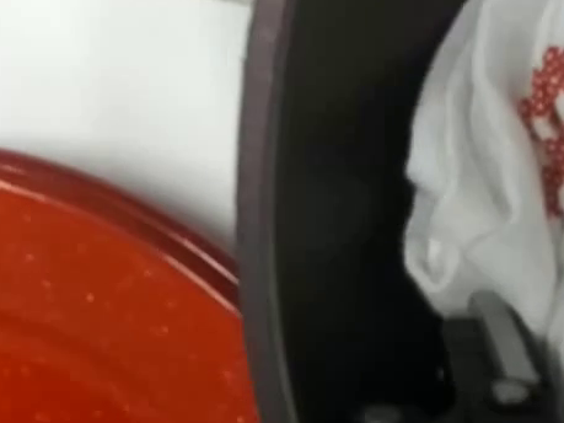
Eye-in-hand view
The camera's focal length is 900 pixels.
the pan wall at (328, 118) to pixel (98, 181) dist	0.07 m
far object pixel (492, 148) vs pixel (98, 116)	Pixel (98, 116)
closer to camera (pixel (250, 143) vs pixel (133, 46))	Pixel (250, 143)
